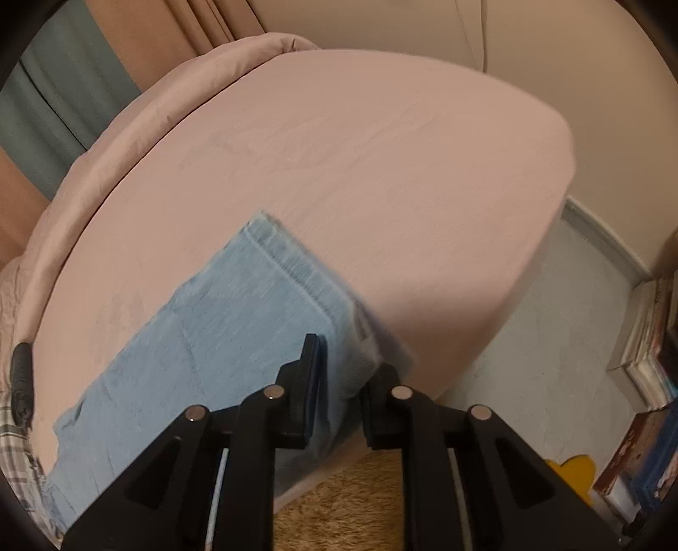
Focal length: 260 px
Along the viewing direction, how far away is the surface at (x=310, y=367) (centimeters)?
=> 8.9 cm
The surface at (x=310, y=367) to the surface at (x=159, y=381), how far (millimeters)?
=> 140 mm
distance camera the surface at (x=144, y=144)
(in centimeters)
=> 40.7 cm
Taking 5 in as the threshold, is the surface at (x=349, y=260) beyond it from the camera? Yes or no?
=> Yes
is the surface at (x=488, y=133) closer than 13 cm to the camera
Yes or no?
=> No
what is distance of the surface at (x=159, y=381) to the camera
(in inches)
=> 5.7 in
